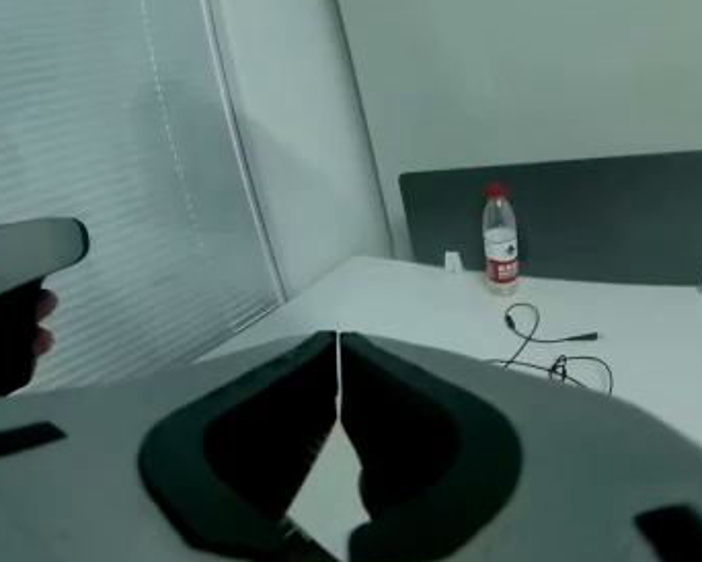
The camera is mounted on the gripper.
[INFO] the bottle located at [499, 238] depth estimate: 50.5 cm
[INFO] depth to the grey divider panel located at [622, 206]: 39.9 cm
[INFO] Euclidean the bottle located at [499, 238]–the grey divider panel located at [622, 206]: 21.1 cm
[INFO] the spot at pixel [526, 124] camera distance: 54.2 cm
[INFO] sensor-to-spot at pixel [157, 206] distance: 54.1 cm
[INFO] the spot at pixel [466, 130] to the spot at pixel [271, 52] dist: 51.1 cm
